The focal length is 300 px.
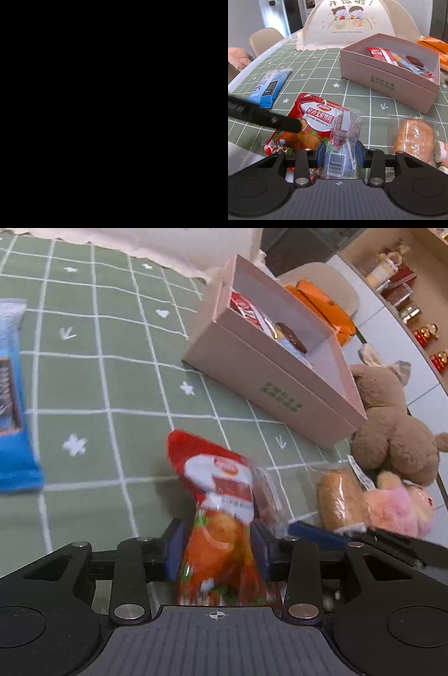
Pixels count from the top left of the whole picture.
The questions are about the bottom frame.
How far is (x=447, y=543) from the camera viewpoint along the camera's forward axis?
0.848 meters

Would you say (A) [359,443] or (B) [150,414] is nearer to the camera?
(B) [150,414]

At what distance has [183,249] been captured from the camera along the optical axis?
0.339m

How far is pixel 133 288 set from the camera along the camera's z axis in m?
0.265

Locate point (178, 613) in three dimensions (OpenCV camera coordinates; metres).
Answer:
(-0.010, 0.037, 0.060)

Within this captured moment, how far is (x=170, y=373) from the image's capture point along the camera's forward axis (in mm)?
236

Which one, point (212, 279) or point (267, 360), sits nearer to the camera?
point (267, 360)

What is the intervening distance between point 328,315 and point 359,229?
1178 mm

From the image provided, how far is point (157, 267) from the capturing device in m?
0.316

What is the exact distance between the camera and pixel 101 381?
18.9 centimetres

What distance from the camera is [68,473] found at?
0.147 m

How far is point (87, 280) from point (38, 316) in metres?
0.081

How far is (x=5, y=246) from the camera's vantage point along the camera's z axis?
0.180 meters

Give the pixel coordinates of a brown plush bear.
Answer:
(392, 426)

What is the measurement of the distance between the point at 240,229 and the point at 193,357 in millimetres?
288

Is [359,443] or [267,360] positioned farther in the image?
[359,443]

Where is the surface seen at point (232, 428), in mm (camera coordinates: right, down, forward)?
(7, -20, 252)

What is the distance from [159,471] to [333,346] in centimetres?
33.7
